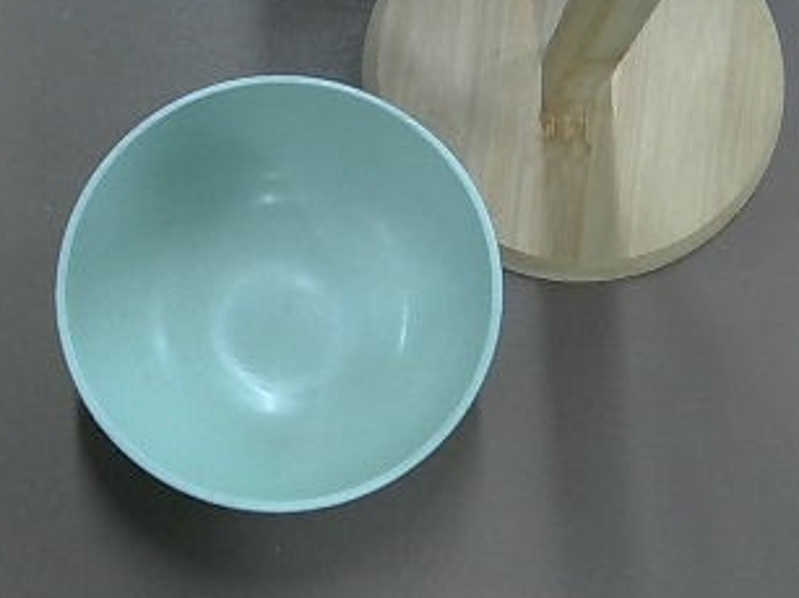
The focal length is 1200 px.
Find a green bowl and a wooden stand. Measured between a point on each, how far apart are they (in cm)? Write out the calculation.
Green bowl: pixel (277, 279), depth ≈ 41.2 cm
Wooden stand: pixel (584, 45), depth ≈ 37.8 cm
Offset in the image plane ≈ 12.3 cm
Depth offset = 41.2 - 37.8 = 3.4 cm
Straight-line distance = √(offset in the image plane² + depth offset²) = √(12.3² + 3.4²) = 12.8 cm
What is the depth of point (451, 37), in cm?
43.1
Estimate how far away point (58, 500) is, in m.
0.404
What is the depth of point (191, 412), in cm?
38.9
